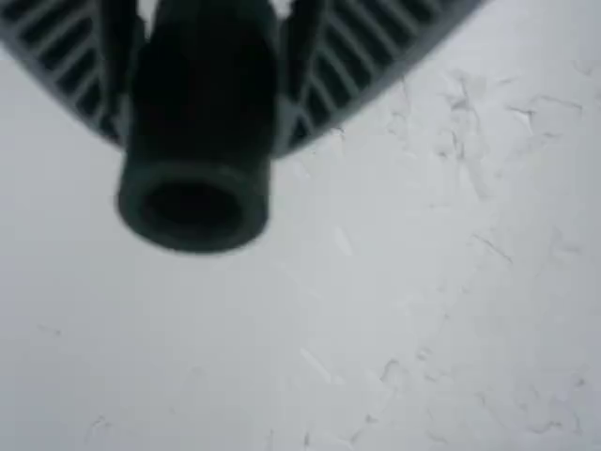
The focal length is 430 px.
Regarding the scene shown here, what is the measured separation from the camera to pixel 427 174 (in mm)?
239

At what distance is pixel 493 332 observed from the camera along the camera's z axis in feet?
0.773

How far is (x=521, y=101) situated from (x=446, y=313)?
0.125m

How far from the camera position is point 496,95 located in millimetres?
240

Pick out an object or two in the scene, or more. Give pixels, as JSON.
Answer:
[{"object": "black sleeve", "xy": [195, 179]}]

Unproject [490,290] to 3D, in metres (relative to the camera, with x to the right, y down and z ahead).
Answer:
(0.108, 0.040, 0.236)

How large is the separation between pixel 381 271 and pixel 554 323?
0.324ft

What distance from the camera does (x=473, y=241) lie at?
0.778 ft

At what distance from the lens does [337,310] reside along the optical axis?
0.236 m

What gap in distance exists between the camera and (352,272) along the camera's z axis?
23.7 cm

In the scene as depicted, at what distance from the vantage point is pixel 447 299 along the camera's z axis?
23.6 cm

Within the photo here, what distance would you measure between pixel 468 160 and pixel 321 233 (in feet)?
0.300

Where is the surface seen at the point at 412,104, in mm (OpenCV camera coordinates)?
(66, -64, 240)

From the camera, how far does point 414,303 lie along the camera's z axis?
23.6 cm

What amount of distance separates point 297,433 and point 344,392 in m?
0.034
